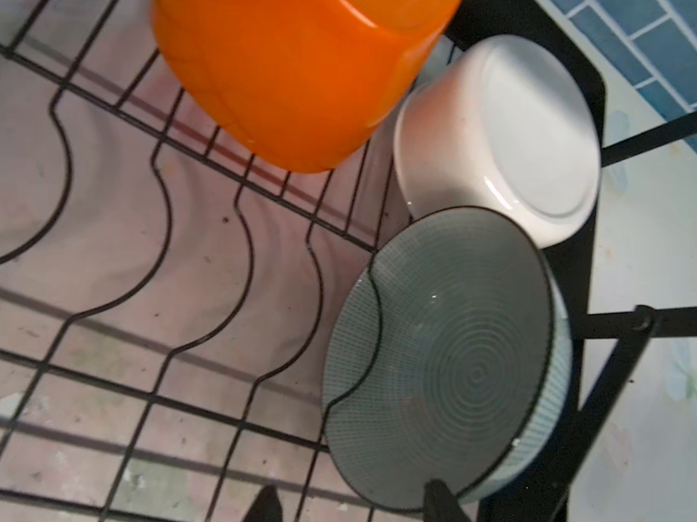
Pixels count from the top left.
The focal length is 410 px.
You're trying to reach the mint green bowl at pixel <449, 412>. Move left or right?
Options: left | right
Answer:
right
how much further does the gripper need to advance to be level with the mint green bowl at pixel <449, 412>
Options: 0.036 meters | 0.063 meters
Answer:
0.063 meters
wrist view, how much up or down to line the jaws with the white bowl at pixel <494, 129>?
Options: up by 0.056 meters | down by 0.056 meters
Answer:
up by 0.056 meters
How far should the hand move laterally to line up with the white bowl at pixel <494, 129>?
Options: left by 0.067 meters | right by 0.067 meters
Answer:
right by 0.067 meters
How much approach distance remains between the fingertips and the white bowl at pixel <494, 129>?
Options: 0.085 meters | 0.134 meters | 0.335 meters | 0.212 meters
Answer:
0.134 meters
